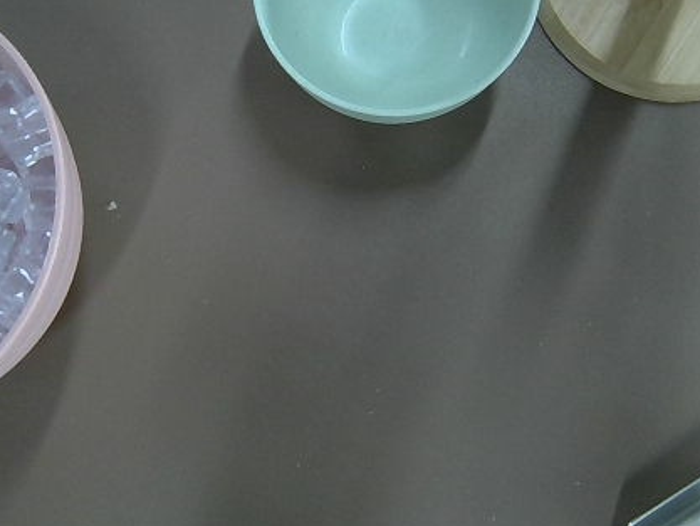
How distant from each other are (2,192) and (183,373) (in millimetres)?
123

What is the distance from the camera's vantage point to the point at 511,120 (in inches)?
16.12

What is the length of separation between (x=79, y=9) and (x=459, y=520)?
0.34 meters

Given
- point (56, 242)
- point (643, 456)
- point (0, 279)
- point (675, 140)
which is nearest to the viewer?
point (56, 242)

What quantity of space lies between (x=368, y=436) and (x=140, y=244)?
15.5cm

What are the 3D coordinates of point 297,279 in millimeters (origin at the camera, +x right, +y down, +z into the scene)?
(-27, 9, 400)

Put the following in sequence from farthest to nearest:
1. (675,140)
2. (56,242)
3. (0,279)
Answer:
(675,140) → (0,279) → (56,242)

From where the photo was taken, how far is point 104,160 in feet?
1.37

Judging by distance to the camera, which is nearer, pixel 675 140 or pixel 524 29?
pixel 524 29

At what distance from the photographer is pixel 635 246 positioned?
1.295 ft

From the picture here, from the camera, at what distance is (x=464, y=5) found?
15.78 inches

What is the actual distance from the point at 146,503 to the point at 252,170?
17.8cm

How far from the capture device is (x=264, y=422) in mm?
388

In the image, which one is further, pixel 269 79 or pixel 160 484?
pixel 269 79

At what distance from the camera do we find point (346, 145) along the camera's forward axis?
0.41 metres

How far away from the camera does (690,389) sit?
0.38m

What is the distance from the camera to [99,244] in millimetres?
409

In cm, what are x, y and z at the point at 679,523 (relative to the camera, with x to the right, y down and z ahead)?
(15.0, 11.9, 35.4)

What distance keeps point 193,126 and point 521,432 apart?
0.23 meters

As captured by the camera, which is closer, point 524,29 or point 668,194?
point 524,29

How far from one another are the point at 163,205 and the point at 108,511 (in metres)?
0.16

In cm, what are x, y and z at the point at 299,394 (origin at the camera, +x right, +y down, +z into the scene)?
(-2.5, 6.6, 39.0)

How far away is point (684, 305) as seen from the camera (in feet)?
1.27
